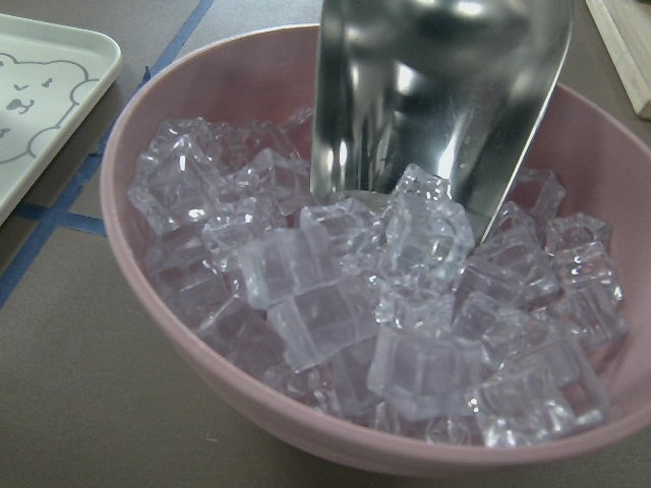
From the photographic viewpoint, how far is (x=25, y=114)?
0.963ft

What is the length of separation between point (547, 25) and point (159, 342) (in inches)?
8.35

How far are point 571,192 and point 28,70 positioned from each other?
341mm

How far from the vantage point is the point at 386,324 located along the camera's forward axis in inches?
5.57

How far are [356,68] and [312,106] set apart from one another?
0.031 m

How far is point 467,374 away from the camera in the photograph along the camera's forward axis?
0.132m

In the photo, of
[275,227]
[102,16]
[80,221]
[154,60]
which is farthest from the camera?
[102,16]

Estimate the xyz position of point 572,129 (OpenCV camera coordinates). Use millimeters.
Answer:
(107, -51, 206)

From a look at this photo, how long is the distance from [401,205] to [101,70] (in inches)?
10.17

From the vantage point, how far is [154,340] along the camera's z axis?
0.716 feet

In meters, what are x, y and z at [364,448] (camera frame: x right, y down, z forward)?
(0.008, 0.044, 0.103)

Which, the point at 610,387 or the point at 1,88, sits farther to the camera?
the point at 1,88

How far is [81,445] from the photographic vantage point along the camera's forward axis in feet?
0.622

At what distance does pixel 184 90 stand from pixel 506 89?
0.429ft

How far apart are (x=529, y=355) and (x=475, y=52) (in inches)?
4.94

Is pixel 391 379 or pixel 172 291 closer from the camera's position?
pixel 391 379

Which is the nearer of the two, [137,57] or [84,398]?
[84,398]

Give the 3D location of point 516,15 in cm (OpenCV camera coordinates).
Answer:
(7.6, -9.2, 18.8)

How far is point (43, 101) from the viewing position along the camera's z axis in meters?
0.302

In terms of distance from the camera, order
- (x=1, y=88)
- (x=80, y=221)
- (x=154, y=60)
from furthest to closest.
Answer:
(x=154, y=60)
(x=1, y=88)
(x=80, y=221)

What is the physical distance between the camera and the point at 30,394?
19.9 centimetres

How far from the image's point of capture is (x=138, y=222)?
0.155 metres

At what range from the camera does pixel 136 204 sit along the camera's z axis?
157mm
